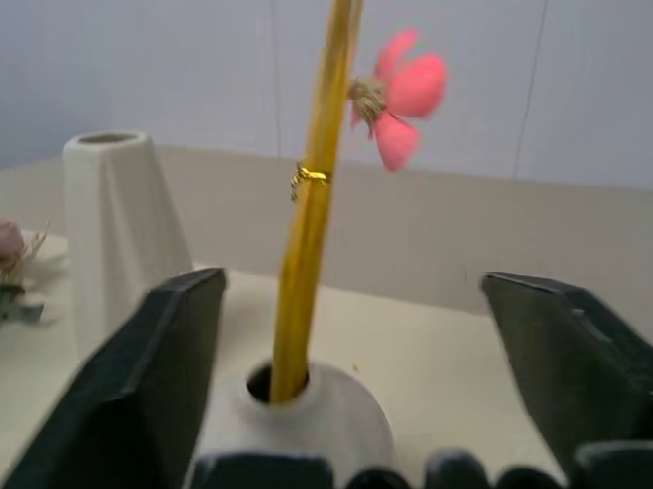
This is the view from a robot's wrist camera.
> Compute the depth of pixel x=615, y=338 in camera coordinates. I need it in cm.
6.6 cm, roughly.
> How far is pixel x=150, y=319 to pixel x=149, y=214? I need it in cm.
It's about 17.0 cm.
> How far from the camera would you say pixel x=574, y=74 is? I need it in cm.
It's roughly 57.5 cm from the lens.
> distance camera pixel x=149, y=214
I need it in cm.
Roughly 22.5 cm.
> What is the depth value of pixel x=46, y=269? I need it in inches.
Its depth is about 15.3 in.
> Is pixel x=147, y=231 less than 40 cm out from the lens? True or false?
True
